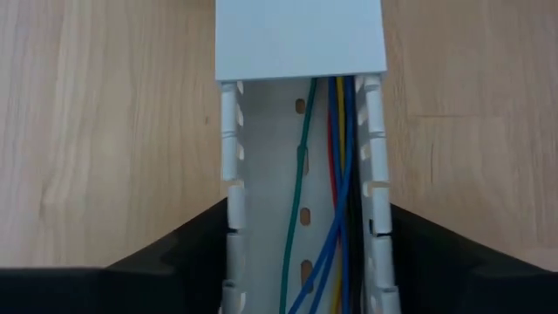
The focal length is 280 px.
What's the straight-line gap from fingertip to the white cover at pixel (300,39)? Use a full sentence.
Distance from the claw tips to the white cover at pixel (300,39) is estimated at 0.06 m.
